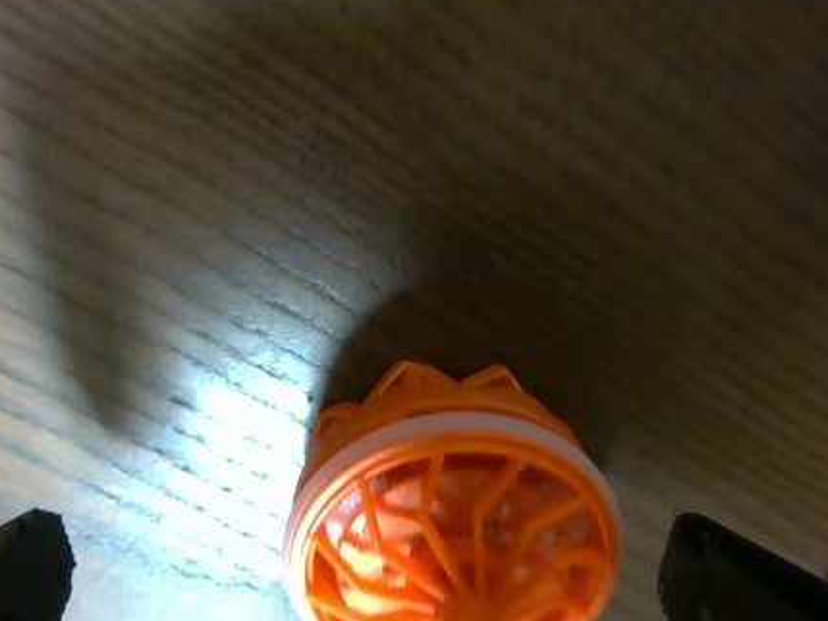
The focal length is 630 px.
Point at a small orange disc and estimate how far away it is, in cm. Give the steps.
Location: (452, 548)
Edge pixels: (292, 514), (618, 519)
Size in the image = √((618 - 292)² + (519 - 514)²) = 326 px
Actual size ≈ 4.8 cm
Depth = focal length × actual size / size in the image = 630 × 4.8 / 326 = 9.3 cm
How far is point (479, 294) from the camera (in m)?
0.102
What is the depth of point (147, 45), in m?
0.087
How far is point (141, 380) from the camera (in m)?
0.108
